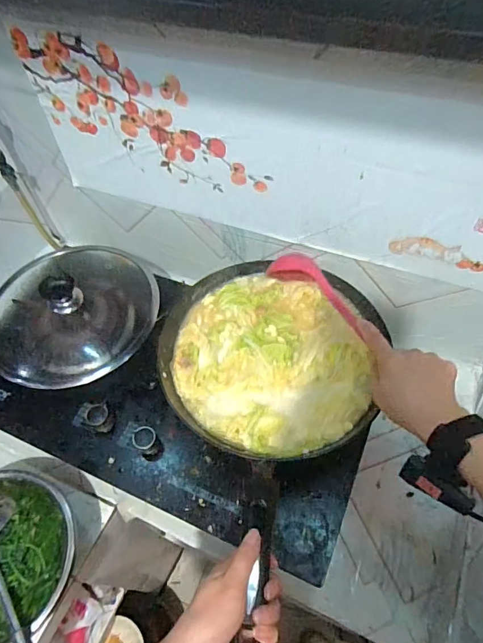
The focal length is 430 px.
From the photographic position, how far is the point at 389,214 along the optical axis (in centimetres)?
63.7

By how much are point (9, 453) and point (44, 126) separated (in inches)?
23.62

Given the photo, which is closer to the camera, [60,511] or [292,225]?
[60,511]

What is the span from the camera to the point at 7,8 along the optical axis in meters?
0.601

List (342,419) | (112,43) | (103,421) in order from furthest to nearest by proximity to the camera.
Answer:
(103,421) → (112,43) → (342,419)

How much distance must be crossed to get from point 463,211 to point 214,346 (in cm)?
37.6

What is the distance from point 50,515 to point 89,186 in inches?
23.90

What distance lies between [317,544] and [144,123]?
67.0 centimetres

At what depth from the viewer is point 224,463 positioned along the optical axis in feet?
2.100

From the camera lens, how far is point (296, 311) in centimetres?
63.8

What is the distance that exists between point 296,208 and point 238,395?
32.2 cm

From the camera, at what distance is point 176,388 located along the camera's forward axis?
58.0 centimetres

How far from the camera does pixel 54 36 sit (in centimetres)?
61.3

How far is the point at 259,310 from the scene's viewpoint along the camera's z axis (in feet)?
2.096

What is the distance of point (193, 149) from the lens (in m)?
0.680

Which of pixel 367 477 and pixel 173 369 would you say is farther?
pixel 367 477

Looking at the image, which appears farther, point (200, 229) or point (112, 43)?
point (200, 229)

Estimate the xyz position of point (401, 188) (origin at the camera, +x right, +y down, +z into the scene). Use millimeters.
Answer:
(216, -179, 598)

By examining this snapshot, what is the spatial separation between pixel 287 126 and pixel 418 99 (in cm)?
16.8

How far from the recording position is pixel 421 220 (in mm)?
622

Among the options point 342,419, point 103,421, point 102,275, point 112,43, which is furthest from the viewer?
point 102,275

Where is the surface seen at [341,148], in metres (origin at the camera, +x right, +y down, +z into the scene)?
(0.132, -0.230, 0.589)

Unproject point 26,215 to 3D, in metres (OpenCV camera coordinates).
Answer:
(-0.473, -0.233, 0.939)
